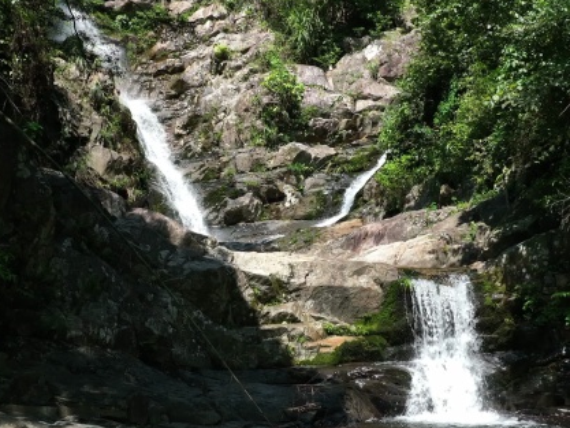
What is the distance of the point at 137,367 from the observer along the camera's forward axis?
9.69 metres

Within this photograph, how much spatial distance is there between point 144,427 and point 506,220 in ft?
30.7

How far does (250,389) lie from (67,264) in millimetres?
3203

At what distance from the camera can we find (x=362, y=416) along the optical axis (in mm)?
10129

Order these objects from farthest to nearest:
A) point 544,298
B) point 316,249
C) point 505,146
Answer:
point 316,249
point 505,146
point 544,298

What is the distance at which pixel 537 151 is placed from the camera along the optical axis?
13.6 meters

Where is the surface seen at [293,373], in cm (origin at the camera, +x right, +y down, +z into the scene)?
(13, 249, 1080)

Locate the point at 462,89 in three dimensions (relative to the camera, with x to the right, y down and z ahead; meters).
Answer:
(5.12, -3.58, 20.02)

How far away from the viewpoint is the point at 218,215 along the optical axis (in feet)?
69.3

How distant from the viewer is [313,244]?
17.5 m

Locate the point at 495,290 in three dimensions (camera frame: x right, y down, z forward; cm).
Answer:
(391, 142, 1284)

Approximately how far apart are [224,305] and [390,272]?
3297 millimetres

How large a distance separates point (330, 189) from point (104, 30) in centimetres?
1631

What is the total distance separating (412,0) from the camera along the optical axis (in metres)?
26.5

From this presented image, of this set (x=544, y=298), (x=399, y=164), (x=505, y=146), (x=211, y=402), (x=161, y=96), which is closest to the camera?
(x=211, y=402)

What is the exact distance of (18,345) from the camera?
29.1ft

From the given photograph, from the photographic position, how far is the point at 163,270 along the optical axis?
1194cm

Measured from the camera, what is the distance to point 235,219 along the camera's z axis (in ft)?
68.7

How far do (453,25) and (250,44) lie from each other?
13297 mm

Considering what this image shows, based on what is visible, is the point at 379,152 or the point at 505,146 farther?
the point at 379,152

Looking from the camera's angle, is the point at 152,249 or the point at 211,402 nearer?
the point at 211,402

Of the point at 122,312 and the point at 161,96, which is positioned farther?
the point at 161,96

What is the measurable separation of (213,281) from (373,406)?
3576 millimetres
